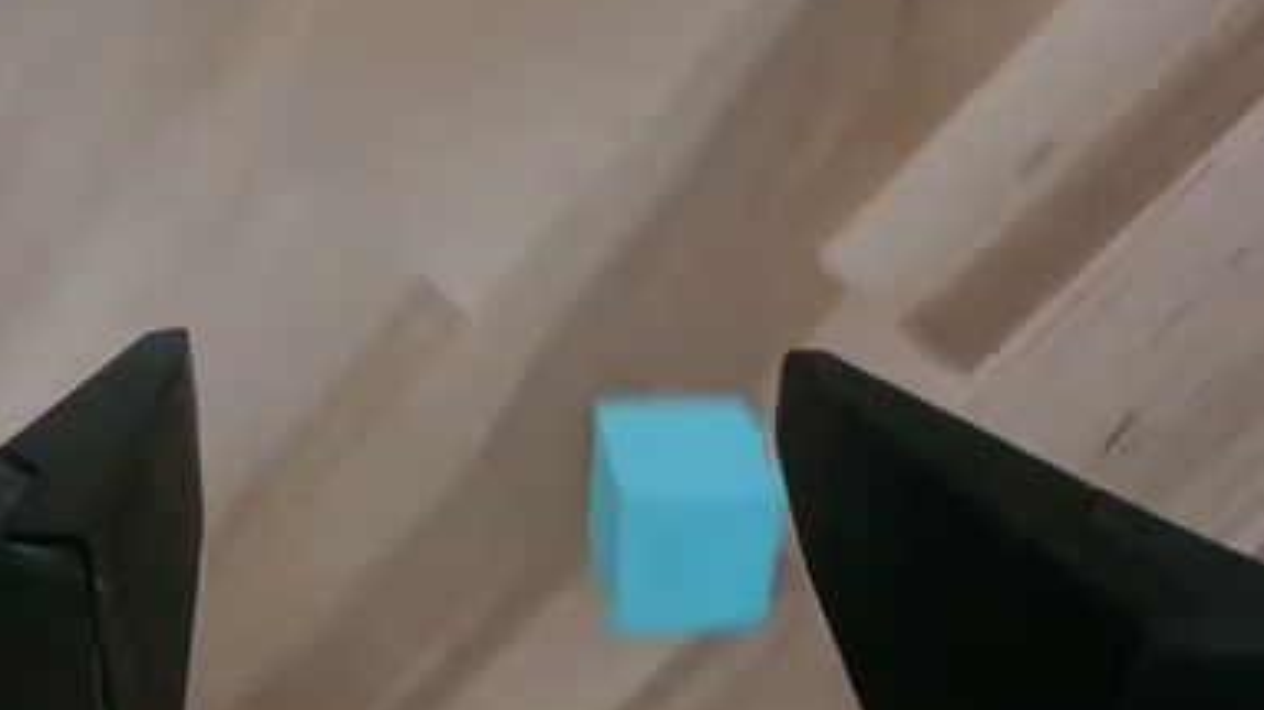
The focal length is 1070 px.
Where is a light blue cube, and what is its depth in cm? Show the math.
Pixel: (688, 493)
Edges: (688, 397), (688, 632)
Apparent size = 632 - 397 = 235 px
Actual size: about 4.3 cm
Distance = focal length * actual size / apparent size = 1070 * 4.3 / 235 = 19.6 cm
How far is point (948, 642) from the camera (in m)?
0.075
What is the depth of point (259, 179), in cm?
18.7
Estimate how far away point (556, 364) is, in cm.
20.6
